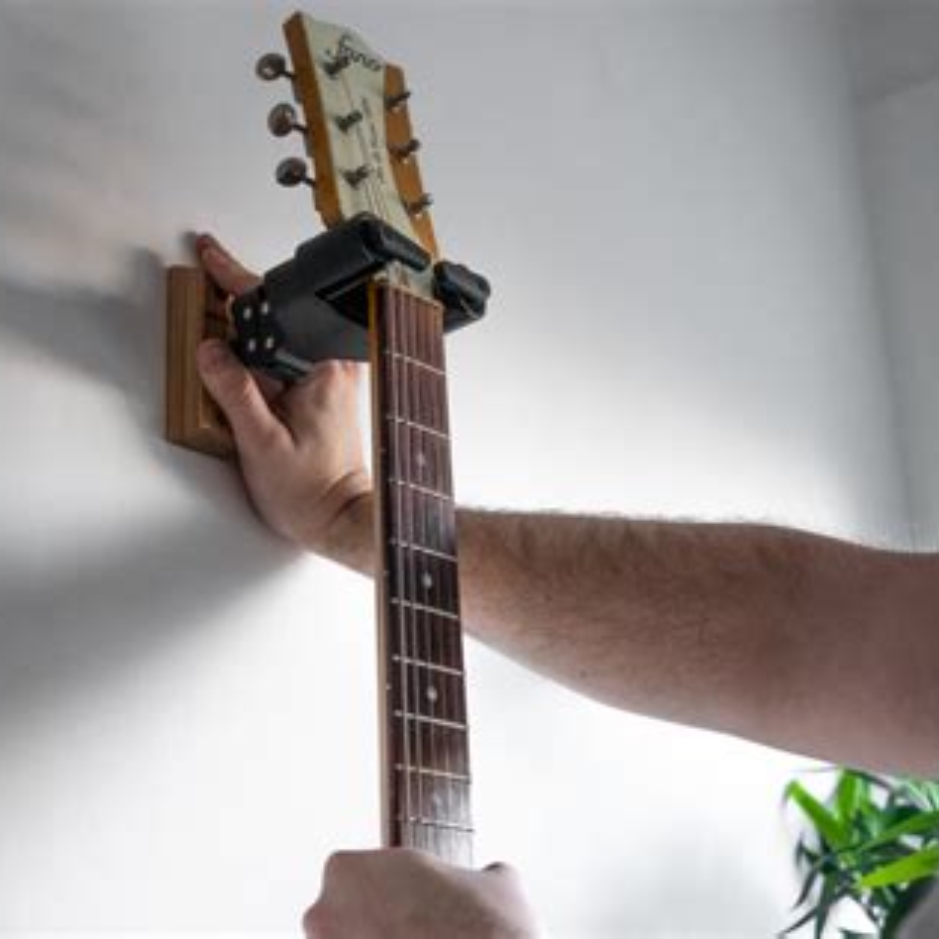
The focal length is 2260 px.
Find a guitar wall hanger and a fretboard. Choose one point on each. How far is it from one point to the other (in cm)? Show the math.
Guitar wall hanger: pixel (298, 316), depth ~ 115.3 cm
Fretboard: pixel (420, 583), depth ~ 107.4 cm
Offset in the image plane ~ 14.5 cm
Depth offset = 115.3 - 107.4 = 7.9 cm
Straight-line distance = sqrt(offset in the image plane**2 + depth offset**2) = sqrt(14.5**2 + 7.9**2) = 16.5 cm
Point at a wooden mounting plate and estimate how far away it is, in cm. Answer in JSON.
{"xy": [185, 369], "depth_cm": 119.6}
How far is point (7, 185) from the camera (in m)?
1.155
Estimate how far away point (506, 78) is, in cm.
153.7
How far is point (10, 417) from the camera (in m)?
1.122
